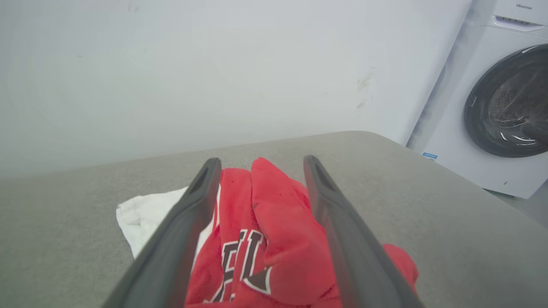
How much distance separates the camera from the white front-loading washing machine near <500, 107>, in centimeters? Digits only.
81
From the camera's point of view, is the surface at <492, 56> more than 180 centimetres away? (Y/N)
N.
What's nearer the camera in this picture, the surface at <58, 124> or the surface at <352, 98>?
surface at <58, 124>
Quick one: the surface at <108, 22> or the surface at <478, 61>, which is farther out from the camera?
surface at <478, 61>
